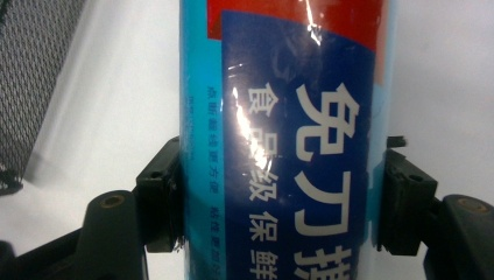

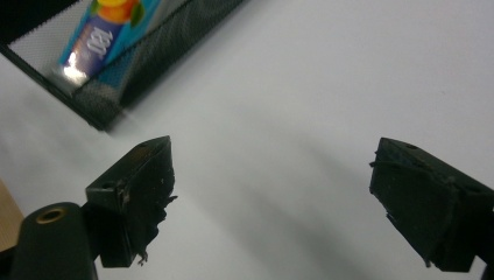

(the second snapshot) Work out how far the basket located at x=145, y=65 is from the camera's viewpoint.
roughly 25.8 cm

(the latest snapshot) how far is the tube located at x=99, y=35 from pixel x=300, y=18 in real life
roughly 21.5 cm

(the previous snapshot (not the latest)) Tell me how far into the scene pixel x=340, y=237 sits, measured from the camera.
roughly 6.0 cm

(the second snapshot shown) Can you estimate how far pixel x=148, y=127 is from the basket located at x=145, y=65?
roughly 6.5 cm

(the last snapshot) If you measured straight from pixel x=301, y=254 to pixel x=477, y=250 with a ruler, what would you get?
roughly 12.3 cm

